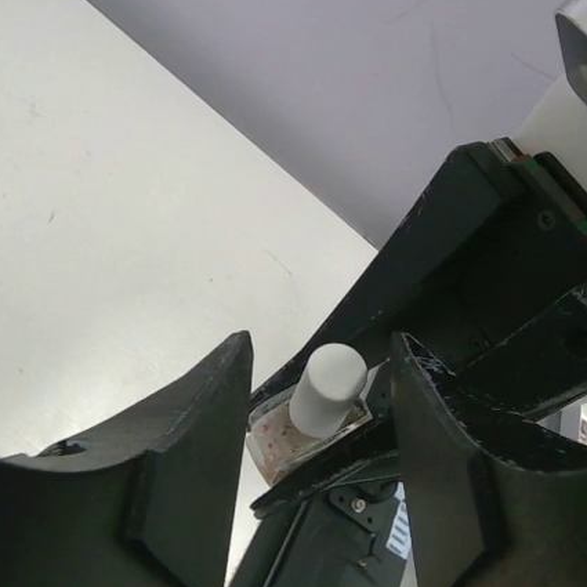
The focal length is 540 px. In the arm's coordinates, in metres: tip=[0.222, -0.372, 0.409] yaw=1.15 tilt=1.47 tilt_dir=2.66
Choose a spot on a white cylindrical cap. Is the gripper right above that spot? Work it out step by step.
White cylindrical cap: at (333, 379)
Where the gripper would land: (319, 342)
Gap right in the image: about 0.001 m
Gap up in the image: about -0.013 m
Image right, in the arm's axes = (cos(yaw), sin(yaw)) = (cos(1.15), sin(1.15)) = (0.408, 0.913)
Image up, in the arm's axes = (-sin(yaw), cos(yaw)) = (-0.913, 0.408)
Move = gap right * image right + gap up * image up = 0.001 * (0.408, 0.913) + (-0.013) * (-0.913, 0.408) = (0.012, -0.004) m
Goal = tip + move = (0.222, -0.372) + (0.012, -0.004) = (0.234, -0.376) m
Distance to move = sqrt(0.012^2 + (-0.004)^2) = 0.013 m
Lined up (within 0.02 m)? 0.013 < 0.02, so yes
